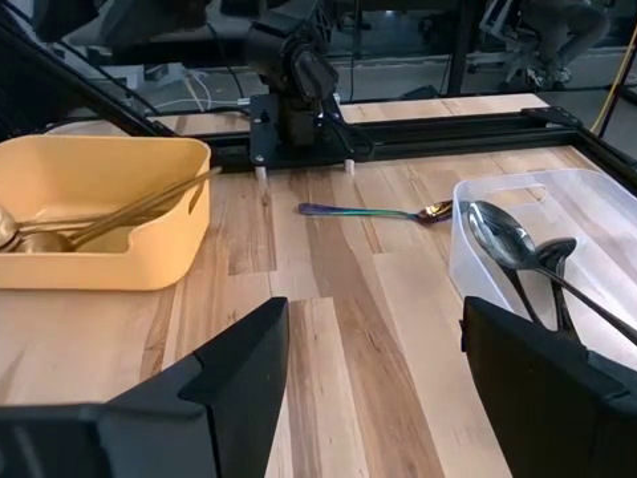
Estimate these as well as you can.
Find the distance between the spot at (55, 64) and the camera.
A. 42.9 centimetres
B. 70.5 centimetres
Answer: A
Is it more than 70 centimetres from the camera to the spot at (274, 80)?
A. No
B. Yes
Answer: A
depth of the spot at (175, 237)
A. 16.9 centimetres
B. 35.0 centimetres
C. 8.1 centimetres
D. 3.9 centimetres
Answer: B
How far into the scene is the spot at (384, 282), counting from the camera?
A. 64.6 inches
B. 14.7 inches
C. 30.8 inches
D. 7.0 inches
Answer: B
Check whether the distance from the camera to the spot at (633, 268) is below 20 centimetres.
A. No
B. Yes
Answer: A
